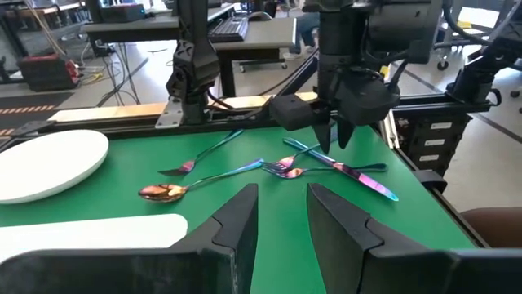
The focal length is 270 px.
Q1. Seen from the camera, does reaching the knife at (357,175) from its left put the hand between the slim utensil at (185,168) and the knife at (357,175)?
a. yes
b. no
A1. a

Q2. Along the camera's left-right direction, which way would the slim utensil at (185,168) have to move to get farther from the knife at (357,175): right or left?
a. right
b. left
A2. b

